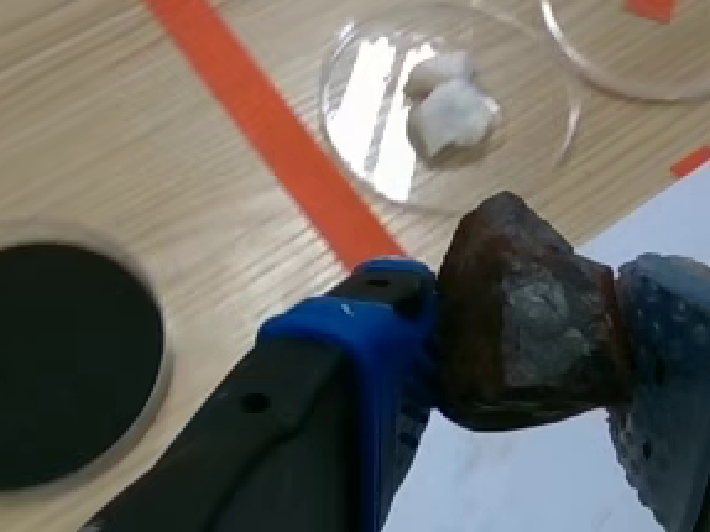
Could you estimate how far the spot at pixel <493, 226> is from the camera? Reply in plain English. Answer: From the lens, the spot at pixel <493, 226> is about 0.132 meters away.
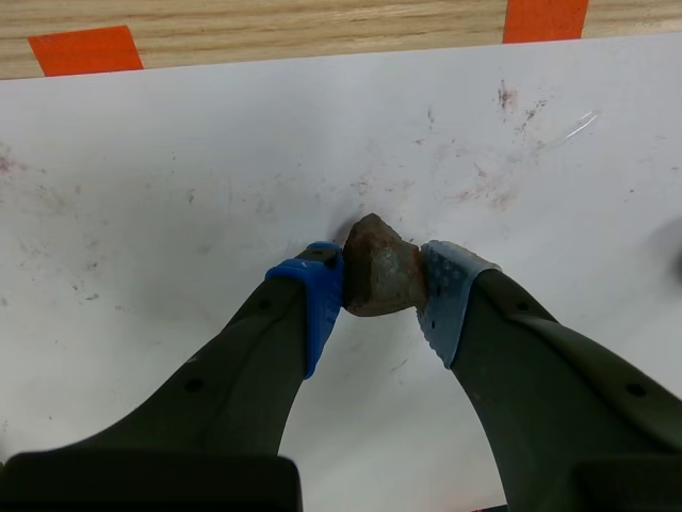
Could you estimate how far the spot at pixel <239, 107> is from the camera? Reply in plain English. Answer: From the lens, the spot at pixel <239, 107> is about 0.096 meters away.
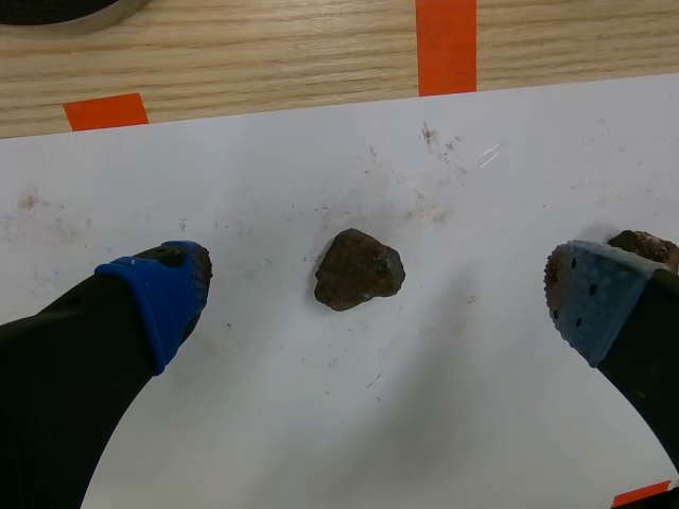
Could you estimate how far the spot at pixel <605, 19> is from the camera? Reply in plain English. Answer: From the lens, the spot at pixel <605, 19> is about 0.139 meters away.
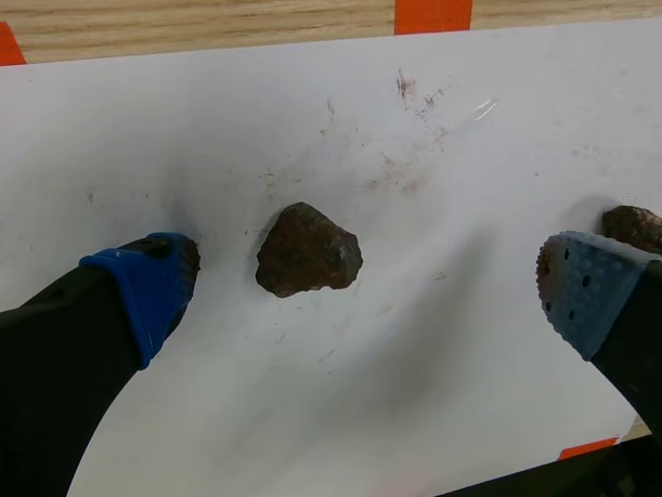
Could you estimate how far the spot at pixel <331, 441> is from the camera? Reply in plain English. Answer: From the lens, the spot at pixel <331, 441> is about 0.172 meters away.
